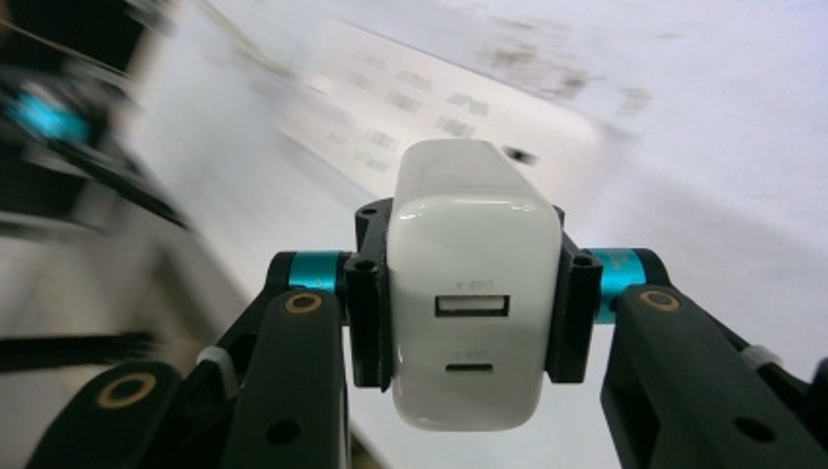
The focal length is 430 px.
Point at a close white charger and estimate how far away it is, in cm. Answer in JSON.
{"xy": [475, 235], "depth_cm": 7.9}
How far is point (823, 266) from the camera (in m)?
0.159
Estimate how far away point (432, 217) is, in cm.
7.8
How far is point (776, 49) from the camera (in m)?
0.179
